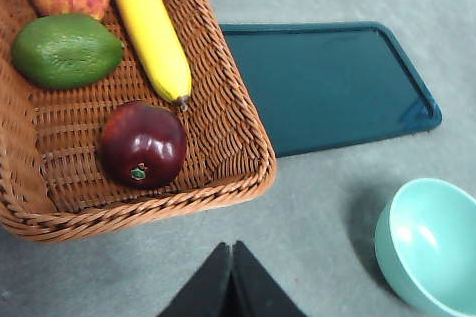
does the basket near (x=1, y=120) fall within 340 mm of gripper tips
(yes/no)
yes
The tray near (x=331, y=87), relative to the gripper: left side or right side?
Right.
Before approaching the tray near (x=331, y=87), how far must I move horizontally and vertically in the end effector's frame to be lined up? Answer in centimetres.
Go 11 cm right and 4 cm down.
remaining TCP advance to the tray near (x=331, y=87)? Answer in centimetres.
39 cm more.
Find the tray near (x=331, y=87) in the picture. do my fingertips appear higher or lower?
The fingertips are lower in the picture.
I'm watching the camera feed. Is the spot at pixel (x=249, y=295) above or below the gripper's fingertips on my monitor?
The spot at pixel (x=249, y=295) appears below the gripper's fingertips in the image.
